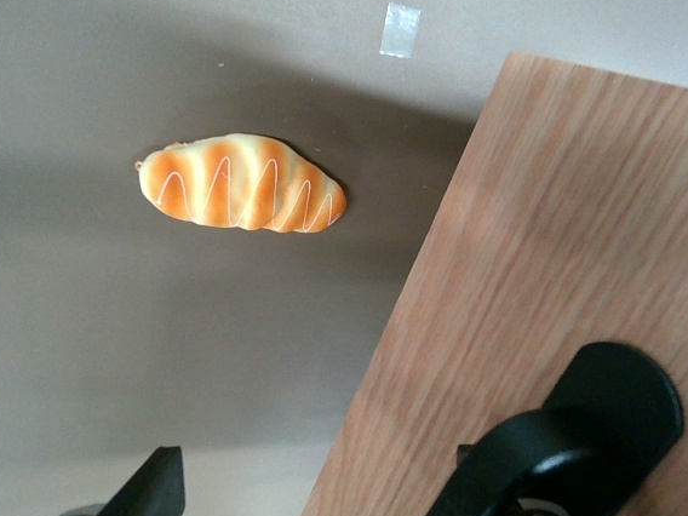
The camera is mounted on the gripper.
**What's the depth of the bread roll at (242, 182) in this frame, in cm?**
29.0

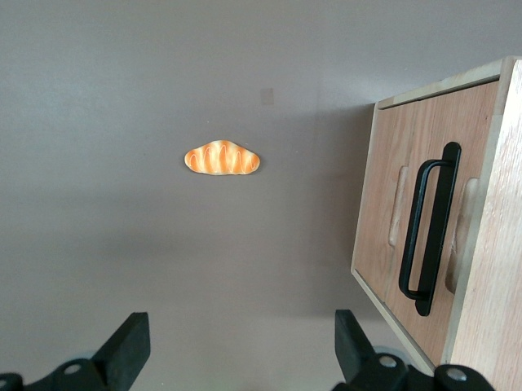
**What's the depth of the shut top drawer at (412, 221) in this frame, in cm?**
36.6

